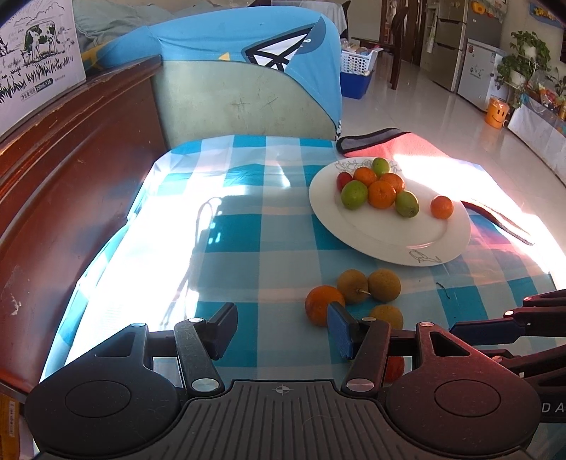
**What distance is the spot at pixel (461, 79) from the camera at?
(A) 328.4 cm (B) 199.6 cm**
B

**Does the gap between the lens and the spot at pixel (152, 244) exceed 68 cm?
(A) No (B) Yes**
A

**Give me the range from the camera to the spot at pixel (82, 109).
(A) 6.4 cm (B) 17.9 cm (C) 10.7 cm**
B

